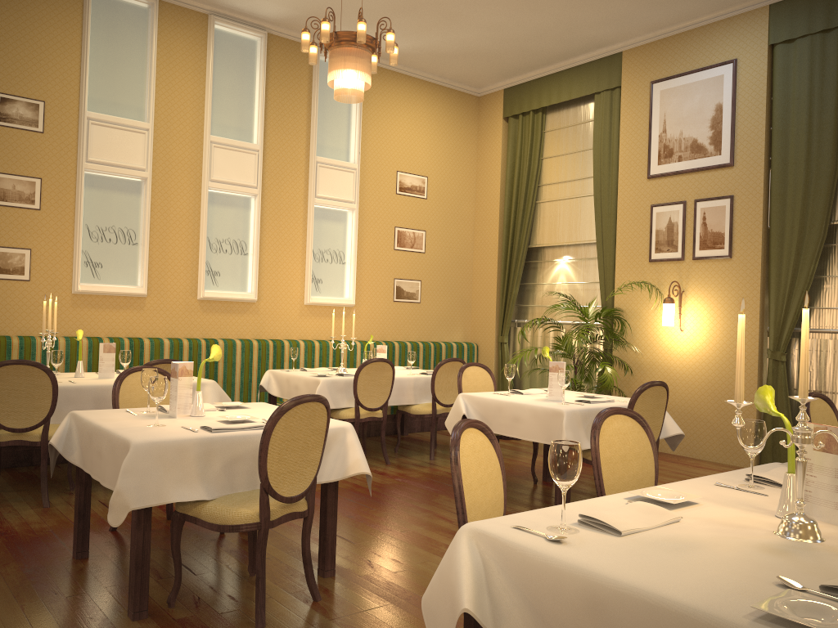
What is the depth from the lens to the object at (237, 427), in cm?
336.7
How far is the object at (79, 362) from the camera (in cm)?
558.2
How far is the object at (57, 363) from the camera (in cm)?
518.6
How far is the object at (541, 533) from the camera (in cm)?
183.2
